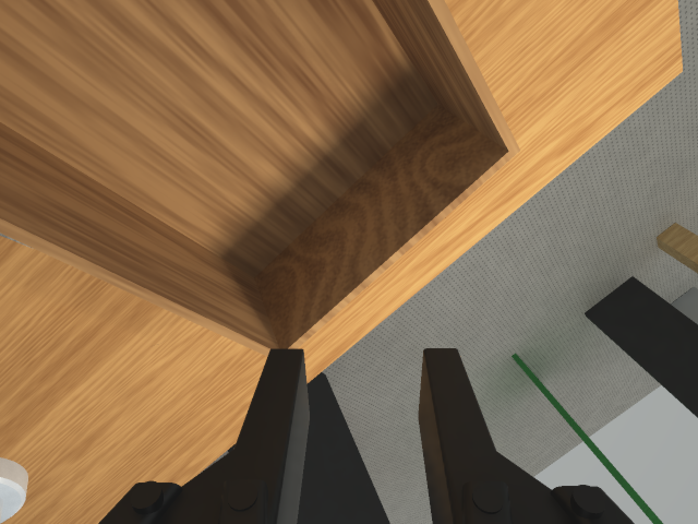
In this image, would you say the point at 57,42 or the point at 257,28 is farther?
the point at 257,28

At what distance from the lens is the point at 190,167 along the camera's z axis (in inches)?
11.98

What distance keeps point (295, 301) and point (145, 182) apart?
130mm

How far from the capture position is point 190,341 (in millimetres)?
400

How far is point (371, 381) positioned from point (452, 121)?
1.939 metres

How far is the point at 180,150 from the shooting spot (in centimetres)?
29.5

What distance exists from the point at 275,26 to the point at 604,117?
324 millimetres

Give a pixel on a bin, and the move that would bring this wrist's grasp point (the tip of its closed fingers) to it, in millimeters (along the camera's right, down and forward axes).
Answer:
(239, 147), offset (-78, -107, 200)

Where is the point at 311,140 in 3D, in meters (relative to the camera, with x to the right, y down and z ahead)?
(-0.027, -0.087, 0.326)

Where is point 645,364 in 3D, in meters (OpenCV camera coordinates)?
(1.472, 0.507, 2.258)

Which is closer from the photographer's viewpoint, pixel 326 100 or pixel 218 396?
pixel 326 100

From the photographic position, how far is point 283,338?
1.066 feet

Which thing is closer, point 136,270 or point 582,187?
point 136,270

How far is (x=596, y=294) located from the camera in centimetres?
246.5

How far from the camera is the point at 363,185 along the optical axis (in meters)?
0.354

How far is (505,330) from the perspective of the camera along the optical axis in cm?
233.2

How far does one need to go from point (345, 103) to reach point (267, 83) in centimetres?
5.7

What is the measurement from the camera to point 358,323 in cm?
47.3
